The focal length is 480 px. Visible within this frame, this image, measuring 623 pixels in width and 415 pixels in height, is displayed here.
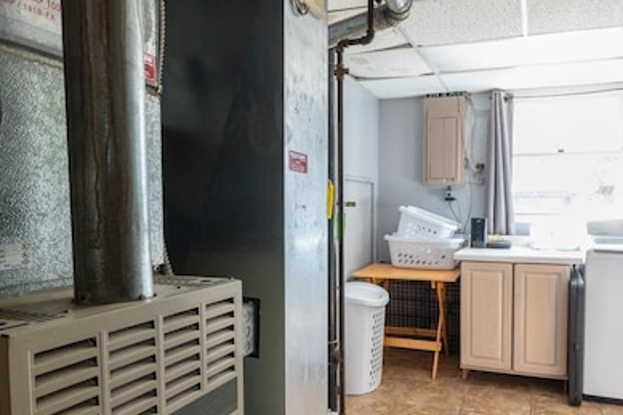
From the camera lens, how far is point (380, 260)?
4.33 metres

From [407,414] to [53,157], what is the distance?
2488 mm

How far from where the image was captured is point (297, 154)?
51.8 inches

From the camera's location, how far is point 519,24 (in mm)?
2543

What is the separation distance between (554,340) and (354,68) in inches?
91.2

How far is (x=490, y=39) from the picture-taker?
2773 mm

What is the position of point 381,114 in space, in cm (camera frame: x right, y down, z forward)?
(66, -84, 437)

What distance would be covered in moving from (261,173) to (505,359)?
2547 millimetres

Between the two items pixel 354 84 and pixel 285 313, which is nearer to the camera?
pixel 285 313

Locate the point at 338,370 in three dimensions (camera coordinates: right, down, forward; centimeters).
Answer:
(13, 71, 204)

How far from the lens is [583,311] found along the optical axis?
2.75m

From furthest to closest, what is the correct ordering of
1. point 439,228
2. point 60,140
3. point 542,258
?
point 439,228
point 542,258
point 60,140

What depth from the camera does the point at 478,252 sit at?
3292mm

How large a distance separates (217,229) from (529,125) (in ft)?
11.2

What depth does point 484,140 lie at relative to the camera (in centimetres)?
402

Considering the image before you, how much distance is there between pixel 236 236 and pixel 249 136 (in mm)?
267

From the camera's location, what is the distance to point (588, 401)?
2.76m

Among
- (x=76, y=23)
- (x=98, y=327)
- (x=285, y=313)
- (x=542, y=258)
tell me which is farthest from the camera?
(x=542, y=258)

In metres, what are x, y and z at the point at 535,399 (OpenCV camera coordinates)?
(1.46, 1.25, 2.85)

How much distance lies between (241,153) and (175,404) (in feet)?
2.39

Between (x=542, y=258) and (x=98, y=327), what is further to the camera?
(x=542, y=258)

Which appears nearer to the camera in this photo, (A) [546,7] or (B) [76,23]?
(B) [76,23]

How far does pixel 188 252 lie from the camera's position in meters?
1.42
